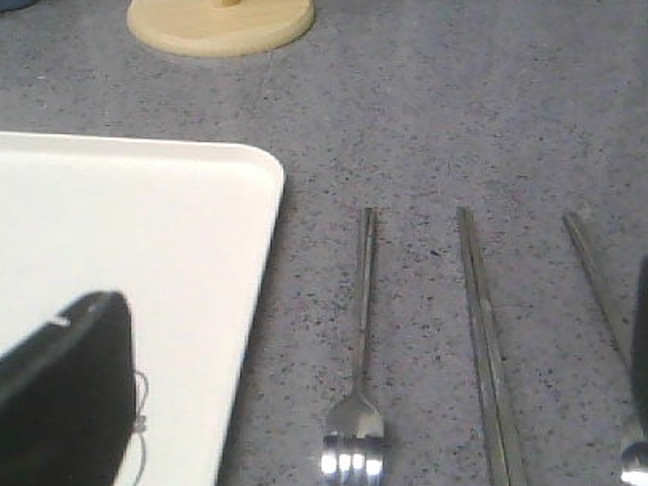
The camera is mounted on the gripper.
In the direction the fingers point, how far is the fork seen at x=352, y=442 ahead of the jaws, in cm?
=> 16.0
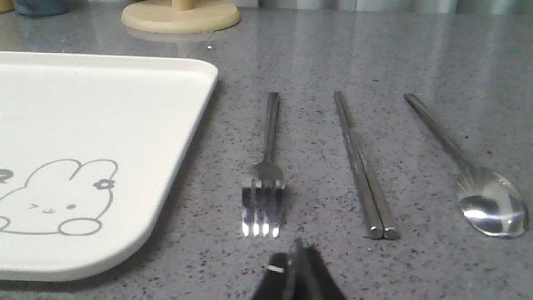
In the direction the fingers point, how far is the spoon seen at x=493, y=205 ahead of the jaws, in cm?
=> 13.0
